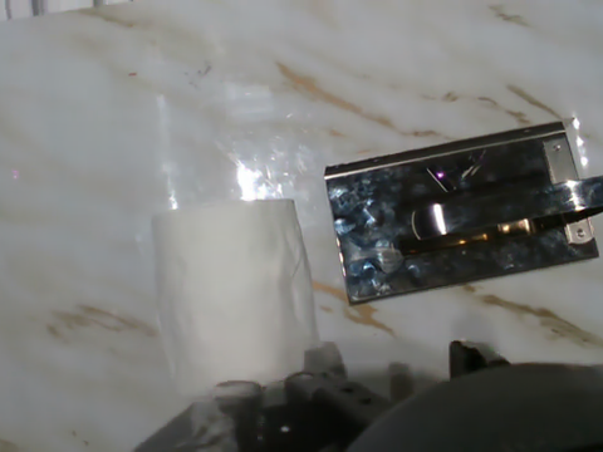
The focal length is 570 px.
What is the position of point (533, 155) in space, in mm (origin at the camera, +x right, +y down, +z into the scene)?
(170, -52, 420)

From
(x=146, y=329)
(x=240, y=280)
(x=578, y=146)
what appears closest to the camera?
(x=240, y=280)

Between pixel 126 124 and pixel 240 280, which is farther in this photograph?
pixel 126 124

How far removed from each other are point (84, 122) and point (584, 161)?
366mm

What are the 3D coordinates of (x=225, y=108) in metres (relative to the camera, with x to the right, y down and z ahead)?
(-0.056, -0.086, 0.415)

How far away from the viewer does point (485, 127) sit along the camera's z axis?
0.423 meters

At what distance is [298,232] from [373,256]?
2.64 inches

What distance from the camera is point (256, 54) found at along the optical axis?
0.420 meters

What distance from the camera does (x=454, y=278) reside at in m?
0.405

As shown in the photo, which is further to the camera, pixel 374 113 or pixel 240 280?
pixel 374 113

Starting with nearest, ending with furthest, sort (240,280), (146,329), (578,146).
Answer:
1. (240,280)
2. (146,329)
3. (578,146)

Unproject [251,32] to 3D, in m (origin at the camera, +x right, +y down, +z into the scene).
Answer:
(-0.037, -0.143, 0.421)

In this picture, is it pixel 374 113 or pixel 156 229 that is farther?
pixel 374 113

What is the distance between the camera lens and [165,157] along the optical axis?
0.410 m

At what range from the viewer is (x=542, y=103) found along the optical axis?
1.398 ft

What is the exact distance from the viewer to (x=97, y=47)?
415mm

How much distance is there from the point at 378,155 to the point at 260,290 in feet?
0.484

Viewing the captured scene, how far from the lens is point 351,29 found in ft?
1.393

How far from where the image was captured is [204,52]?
1.372ft

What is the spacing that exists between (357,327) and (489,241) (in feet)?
0.369

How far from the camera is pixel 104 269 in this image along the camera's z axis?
0.400 meters

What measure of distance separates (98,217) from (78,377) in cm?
11.2

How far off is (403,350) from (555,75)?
23.3 cm
